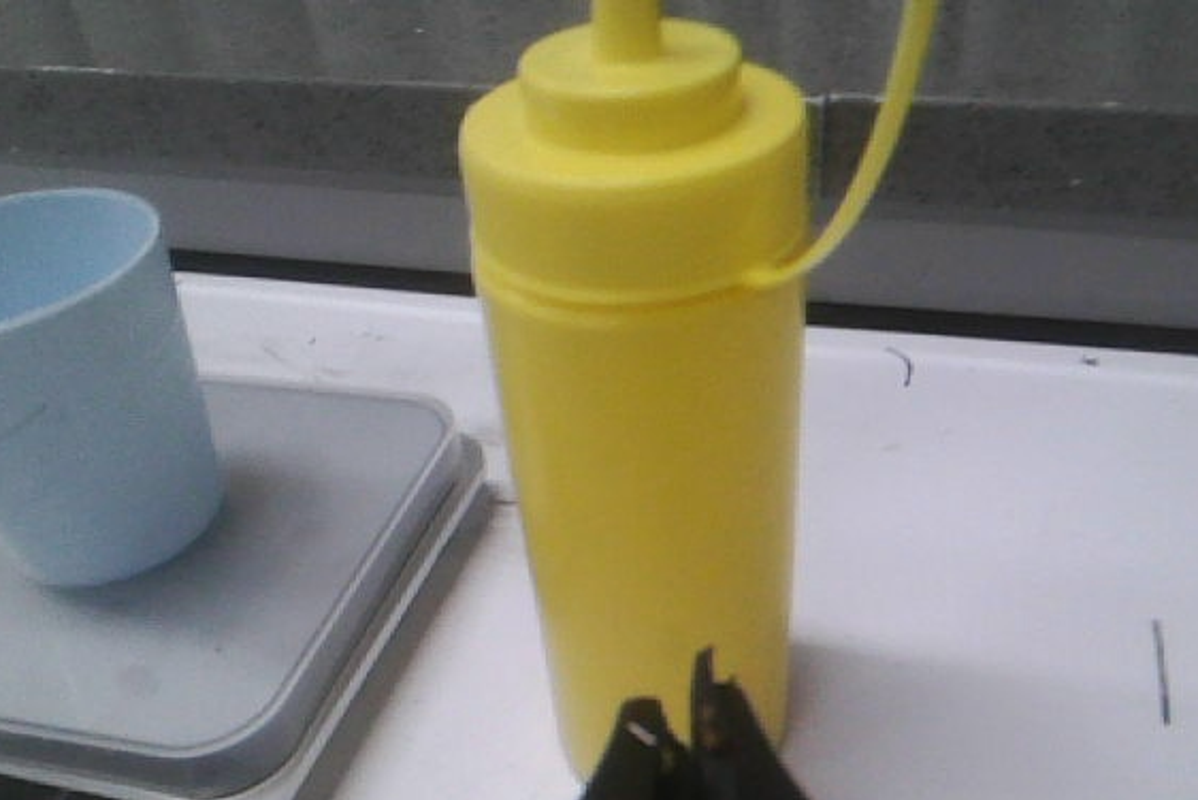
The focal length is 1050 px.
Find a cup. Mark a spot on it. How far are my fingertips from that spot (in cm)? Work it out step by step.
Where the fingertips would meet: pixel (694, 775), depth ≈ 11.7 cm
Cup: pixel (107, 481), depth ≈ 25.9 cm
Ahead = object depth - fingertip depth = 25.9 - 11.7 = 14.2 cm
Right of the fingertips ≈ -14.0 cm
Down from the fingertips ≈ -3.4 cm
Distance = sqrt(ahead^2 + right^2 + down^2) = sqrt(14.2^2 + (-14.0)^2 + (-3.4)^2) = 20.2 cm
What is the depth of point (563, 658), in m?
0.22
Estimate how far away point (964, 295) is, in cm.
42.1
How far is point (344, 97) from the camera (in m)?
0.42
